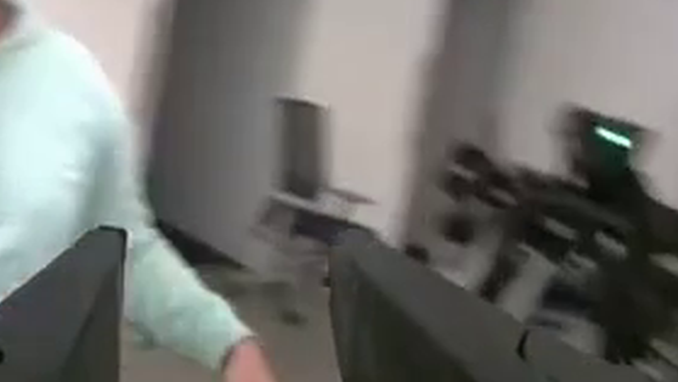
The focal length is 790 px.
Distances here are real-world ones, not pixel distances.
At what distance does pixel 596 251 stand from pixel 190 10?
3715 millimetres

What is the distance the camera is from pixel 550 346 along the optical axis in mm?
78

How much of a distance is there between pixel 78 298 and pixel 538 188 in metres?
0.800

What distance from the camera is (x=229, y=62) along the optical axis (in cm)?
418.4

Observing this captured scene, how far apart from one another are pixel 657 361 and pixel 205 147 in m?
3.499

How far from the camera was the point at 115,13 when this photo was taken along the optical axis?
3465 mm

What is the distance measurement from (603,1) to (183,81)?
7.247 ft

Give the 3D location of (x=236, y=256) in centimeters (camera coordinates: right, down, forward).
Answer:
(-54.4, 34.3, 416.1)

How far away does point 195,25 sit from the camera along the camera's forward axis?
4.277 meters

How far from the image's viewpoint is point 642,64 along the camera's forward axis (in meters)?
4.159

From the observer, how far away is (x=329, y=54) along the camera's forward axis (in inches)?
162.56

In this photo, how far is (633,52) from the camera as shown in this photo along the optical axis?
419.8 centimetres

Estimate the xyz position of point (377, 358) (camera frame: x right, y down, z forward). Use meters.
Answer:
(0.004, 0.019, 0.094)

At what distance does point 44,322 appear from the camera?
7.3 centimetres

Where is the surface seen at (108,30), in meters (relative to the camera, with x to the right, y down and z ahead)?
(-1.050, -0.734, 3.460)

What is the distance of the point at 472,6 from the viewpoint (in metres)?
4.593

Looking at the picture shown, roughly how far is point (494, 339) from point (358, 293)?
0.88 inches

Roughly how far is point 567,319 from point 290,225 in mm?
2682
